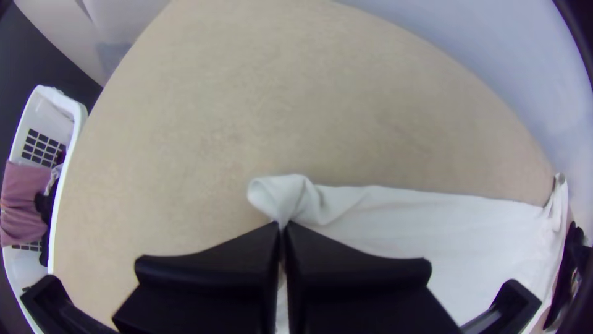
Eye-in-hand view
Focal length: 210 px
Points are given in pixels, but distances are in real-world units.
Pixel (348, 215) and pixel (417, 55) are 17.9cm apart.
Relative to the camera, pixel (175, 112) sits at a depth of 15.2cm.
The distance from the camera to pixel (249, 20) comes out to 17.2cm.
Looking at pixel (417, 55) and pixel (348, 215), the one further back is pixel (417, 55).
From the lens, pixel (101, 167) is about 14.5cm away.
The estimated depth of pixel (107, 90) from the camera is 16.3cm.
